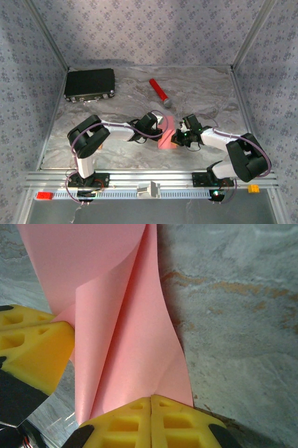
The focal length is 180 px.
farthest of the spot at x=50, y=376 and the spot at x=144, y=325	The spot at x=50, y=376.
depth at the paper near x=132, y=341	83 millimetres.
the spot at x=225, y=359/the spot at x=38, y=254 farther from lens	The spot at x=38, y=254.
